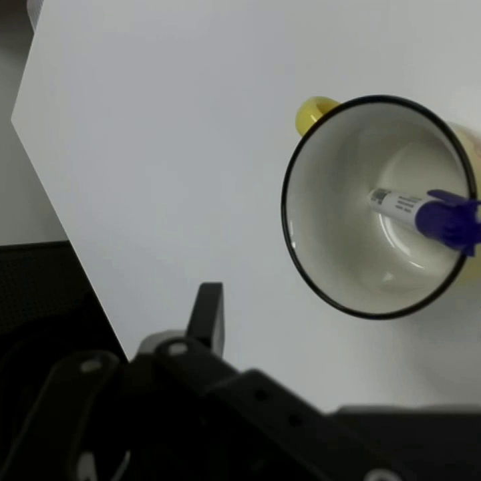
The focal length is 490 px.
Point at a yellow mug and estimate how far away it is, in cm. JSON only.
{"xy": [377, 142], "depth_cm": 25.9}
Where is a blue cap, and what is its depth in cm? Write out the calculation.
Position in the image: (448, 222)
Edge pixels: (446, 245), (468, 199)
Size in the image = √((468 − 446)² + (245 − 199)²) = 51 px
True size ≈ 1.9 cm
Depth = focal length × true size / size in the image = 490 × 1.9 / 51 = 18.3 cm
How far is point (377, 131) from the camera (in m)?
0.24
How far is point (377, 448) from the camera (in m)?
0.08
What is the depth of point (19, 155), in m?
1.03
